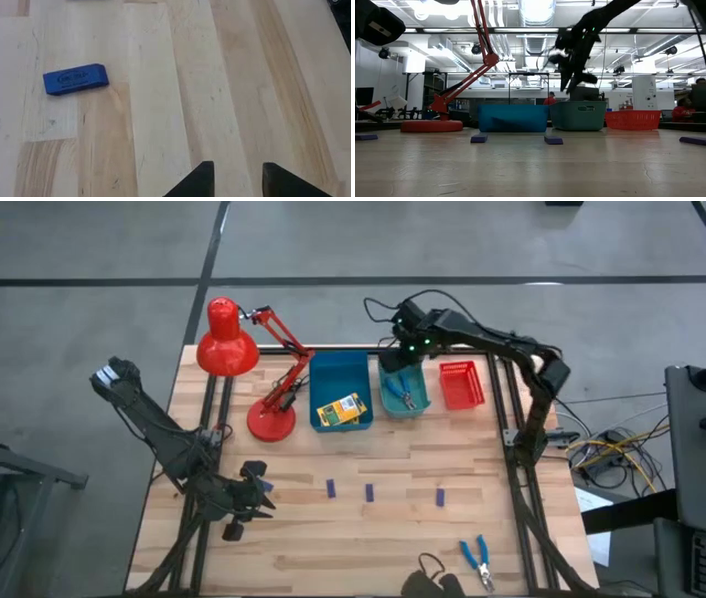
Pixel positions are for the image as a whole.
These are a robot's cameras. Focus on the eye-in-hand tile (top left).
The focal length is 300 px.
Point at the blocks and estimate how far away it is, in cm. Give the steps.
Location: (76, 77)
Edge pixels: (44, 86), (106, 73)
Apparent span = √((106 - 44)² + (86 - 73)²) = 63 px
True span ≈ 5.0 cm
Distance = focal length · true span / apparent span = 300 · 5.0 / 63 = 23.8 cm
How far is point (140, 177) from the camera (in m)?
0.229
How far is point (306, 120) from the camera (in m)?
0.274
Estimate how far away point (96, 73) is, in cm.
25.4
